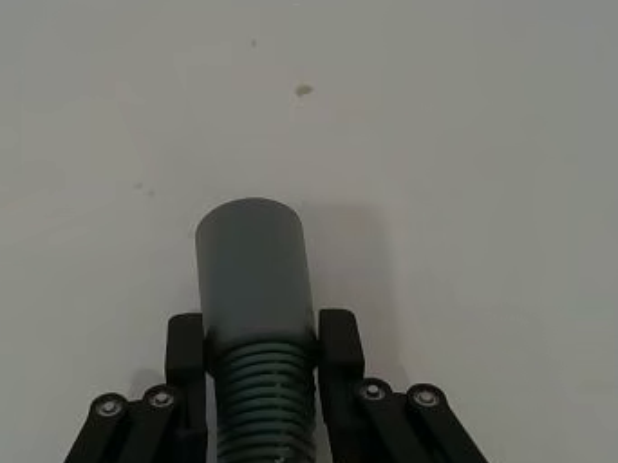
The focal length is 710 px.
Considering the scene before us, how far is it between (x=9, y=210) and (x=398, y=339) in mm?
114

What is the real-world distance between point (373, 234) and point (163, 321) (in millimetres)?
60

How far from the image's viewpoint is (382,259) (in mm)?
187

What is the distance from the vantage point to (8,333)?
0.176m

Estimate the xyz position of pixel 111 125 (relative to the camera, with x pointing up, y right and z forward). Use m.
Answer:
(0.032, -0.060, 0.212)

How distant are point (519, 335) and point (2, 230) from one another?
0.140 m

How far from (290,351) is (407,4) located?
0.426 feet

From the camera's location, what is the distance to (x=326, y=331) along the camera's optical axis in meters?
0.167

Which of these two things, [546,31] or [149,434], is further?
[546,31]

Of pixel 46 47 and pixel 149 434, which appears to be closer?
pixel 149 434

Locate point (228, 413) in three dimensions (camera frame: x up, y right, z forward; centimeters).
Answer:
(-4.1, -1.8, 15.8)

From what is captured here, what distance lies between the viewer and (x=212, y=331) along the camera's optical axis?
0.550ft

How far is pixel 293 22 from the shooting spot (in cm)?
23.4

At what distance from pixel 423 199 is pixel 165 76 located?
0.294 ft

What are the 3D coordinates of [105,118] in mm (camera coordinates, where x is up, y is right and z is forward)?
(35, -62, 214)

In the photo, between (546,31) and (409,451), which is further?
(546,31)

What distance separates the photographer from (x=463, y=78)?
0.220 m

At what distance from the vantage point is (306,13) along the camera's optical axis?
9.28 inches

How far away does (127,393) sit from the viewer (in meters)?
0.170

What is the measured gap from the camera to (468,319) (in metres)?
0.179
